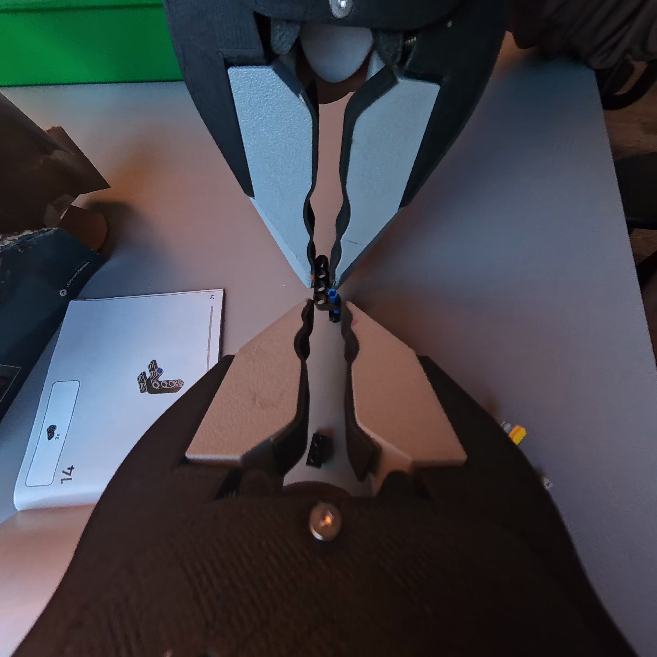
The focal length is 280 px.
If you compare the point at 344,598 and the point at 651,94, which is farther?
the point at 651,94

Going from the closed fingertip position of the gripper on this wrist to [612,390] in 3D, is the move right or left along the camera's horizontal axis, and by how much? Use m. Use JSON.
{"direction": "right", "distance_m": 0.159}

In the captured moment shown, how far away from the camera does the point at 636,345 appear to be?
0.530ft

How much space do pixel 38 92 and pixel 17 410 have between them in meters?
0.29

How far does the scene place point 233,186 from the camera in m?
0.21

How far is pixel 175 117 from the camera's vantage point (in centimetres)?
23.7

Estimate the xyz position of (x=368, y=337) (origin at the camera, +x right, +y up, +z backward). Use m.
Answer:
(0.015, -0.003, -0.104)

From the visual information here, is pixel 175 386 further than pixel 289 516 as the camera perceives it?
Yes

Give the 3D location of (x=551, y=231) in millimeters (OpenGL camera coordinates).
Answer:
(152, 66, -188)

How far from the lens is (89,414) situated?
158 millimetres

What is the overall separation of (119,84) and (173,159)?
0.12 m

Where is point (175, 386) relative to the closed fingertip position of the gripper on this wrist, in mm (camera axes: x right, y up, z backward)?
(-90, -49, -10)

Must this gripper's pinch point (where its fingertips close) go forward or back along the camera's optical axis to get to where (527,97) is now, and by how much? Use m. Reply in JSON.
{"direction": "forward", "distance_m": 0.077}

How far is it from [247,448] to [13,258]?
17.8 cm

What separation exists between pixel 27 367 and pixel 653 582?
34.6 centimetres

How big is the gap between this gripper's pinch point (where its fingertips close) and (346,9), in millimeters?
106

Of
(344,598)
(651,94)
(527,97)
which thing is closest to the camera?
(344,598)

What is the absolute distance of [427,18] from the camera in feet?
0.23

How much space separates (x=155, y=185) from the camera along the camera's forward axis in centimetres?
21.3

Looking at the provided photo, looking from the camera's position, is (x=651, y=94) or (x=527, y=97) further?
(x=651, y=94)

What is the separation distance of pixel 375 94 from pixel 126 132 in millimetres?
254

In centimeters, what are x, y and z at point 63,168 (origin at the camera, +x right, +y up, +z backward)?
(-17.5, 10.6, -18.2)

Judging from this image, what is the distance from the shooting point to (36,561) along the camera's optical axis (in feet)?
0.38

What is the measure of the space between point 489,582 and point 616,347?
0.619ft

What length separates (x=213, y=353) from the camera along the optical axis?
16.8 cm

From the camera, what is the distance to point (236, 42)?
0.250 ft

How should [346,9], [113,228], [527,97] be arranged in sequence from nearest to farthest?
[346,9]
[113,228]
[527,97]
